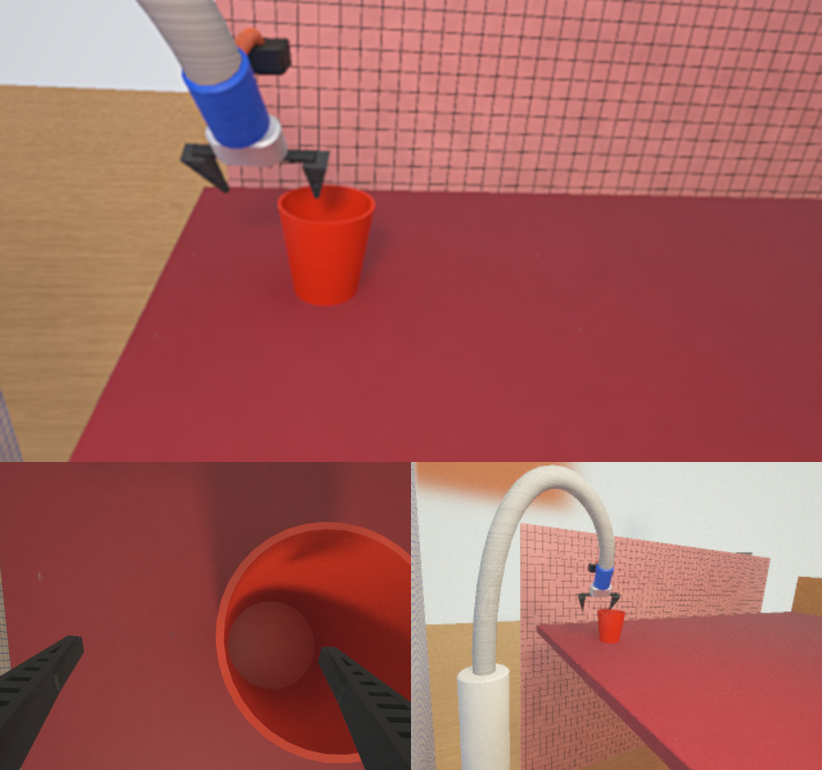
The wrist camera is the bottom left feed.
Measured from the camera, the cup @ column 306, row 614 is 0.211 m away.
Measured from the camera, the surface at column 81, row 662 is 0.208 m away.
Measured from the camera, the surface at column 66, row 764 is 0.200 m away.
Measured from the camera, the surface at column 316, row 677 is 0.197 m away.
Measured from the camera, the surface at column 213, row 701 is 0.210 m away.
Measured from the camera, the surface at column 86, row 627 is 0.211 m away.
